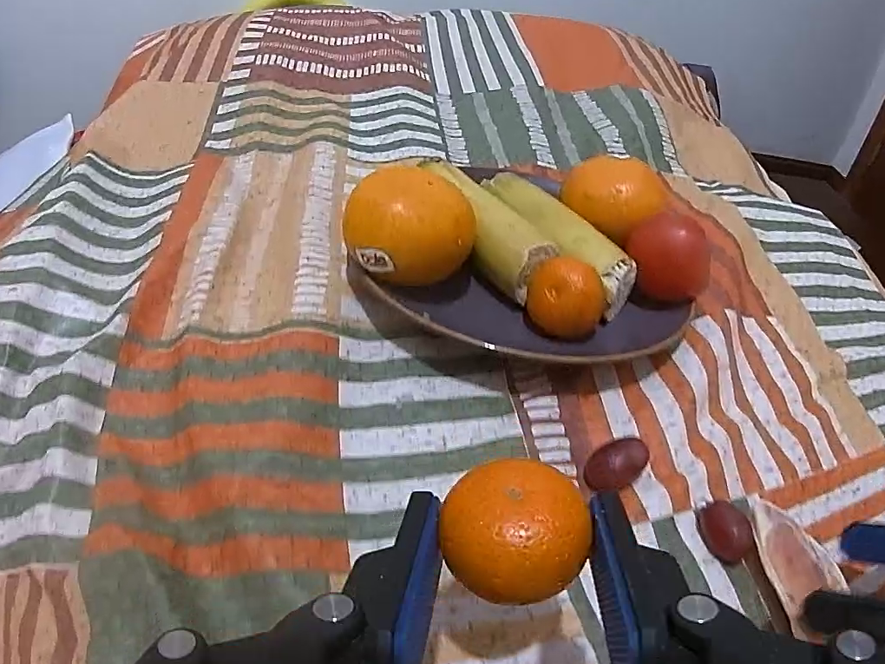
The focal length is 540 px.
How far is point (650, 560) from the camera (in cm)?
9.2
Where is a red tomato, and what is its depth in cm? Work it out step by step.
Pixel: (669, 249)
Edge pixels: (657, 214), (684, 301)
Size in pixels = √((684 - 657)² + (301 - 214)²) = 91 px
True size ≈ 4.9 cm
Distance = focal length · true size / size in pixels = 540 · 4.9 / 91 = 29.1 cm
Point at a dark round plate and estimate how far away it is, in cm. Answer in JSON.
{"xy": [462, 308], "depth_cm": 25.7}
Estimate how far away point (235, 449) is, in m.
0.187
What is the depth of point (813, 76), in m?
1.528
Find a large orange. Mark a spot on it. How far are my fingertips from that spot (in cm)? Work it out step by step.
Where the fingertips would meet: at (518, 511), depth ≈ 13.1 cm
Large orange: at (514, 523), depth ≈ 10.4 cm
Forward = object depth - fingertip depth = 10.4 - 13.1 = -2.7 cm
Right of the fingertips ≈ -0.1 cm
Down from the fingertips ≈ -0.5 cm
Total distance = √(forward² + right² + down²) = √((-2.7)² + (-0.1)² + (-0.5)²) = 2.7 cm
